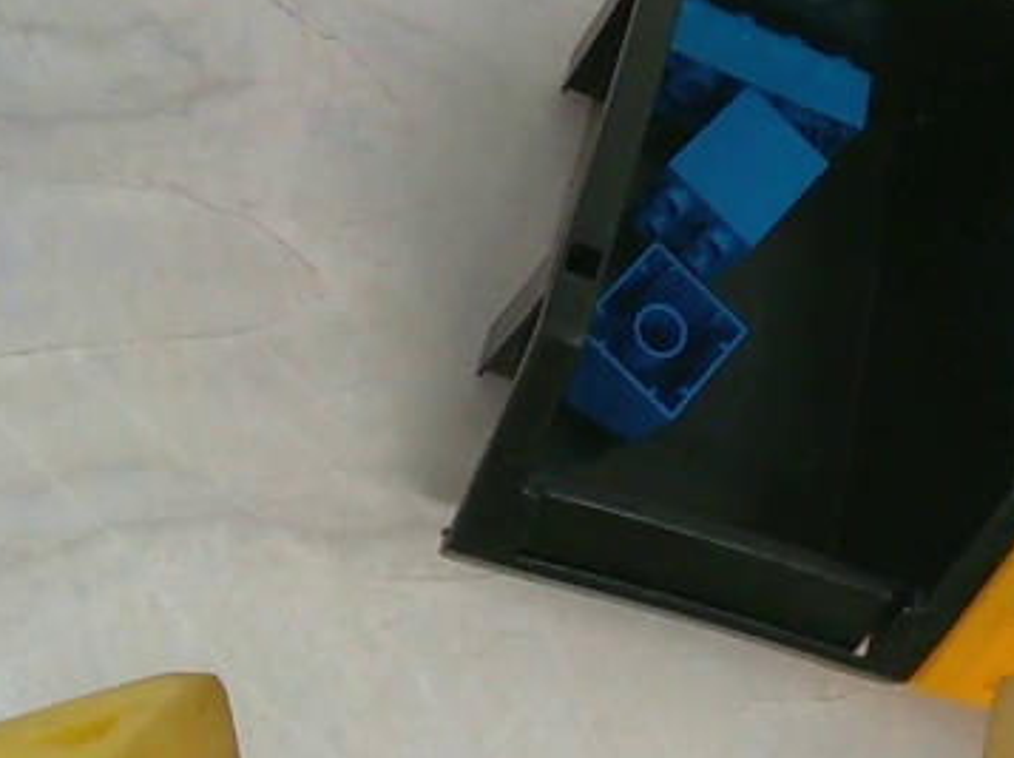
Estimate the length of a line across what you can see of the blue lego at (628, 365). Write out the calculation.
Actual size ≈ 4.3 cm
Endpoints: (583, 411), (706, 289)
Size in pixels = √((706 − 583)² + (411 − 289)²) = 173 px
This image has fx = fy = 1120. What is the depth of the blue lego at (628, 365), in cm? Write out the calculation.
Depth = focal length × actual size ÷ size in pixels = 1120 × 4.3 ÷ 173 = 27.8 cm
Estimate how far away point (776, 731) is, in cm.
29.2
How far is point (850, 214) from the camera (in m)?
0.347
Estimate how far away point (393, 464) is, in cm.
28.0
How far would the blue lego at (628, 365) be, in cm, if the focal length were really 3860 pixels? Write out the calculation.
Depth = focal length × actual size ÷ size in pixels = 3860 × 4.3 ÷ 173 = 95.9 cm
